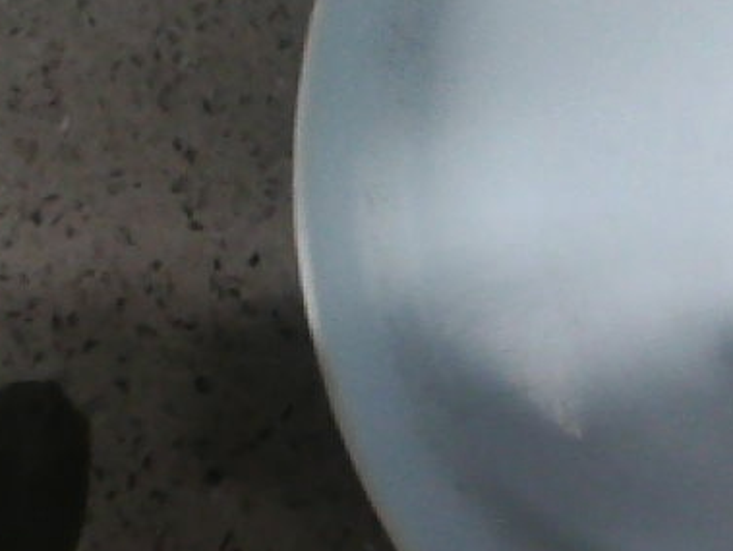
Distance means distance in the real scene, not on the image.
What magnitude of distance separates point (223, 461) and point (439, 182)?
52 mm

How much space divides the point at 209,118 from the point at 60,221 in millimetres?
26

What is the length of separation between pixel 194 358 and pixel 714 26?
9.5cm

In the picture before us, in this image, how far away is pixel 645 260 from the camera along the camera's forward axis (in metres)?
0.143

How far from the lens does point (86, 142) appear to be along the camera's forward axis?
144 millimetres

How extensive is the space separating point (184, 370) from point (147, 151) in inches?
1.30

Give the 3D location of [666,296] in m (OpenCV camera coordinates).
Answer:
(0.046, 0.003, 0.142)

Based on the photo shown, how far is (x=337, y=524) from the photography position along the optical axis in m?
0.142

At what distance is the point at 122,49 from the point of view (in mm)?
145

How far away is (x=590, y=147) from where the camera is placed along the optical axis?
0.143 metres

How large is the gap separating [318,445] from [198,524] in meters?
0.021

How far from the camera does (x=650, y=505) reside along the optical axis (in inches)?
5.55

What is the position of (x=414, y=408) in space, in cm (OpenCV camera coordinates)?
(0.7, 1.9, 13.3)

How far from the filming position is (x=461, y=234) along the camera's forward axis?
14.1 centimetres

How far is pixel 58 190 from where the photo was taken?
0.473 ft

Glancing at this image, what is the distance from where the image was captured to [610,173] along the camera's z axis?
0.143 metres

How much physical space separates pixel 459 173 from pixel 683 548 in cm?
6.5

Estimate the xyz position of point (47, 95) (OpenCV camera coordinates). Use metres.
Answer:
(-0.047, -0.027, 0.145)
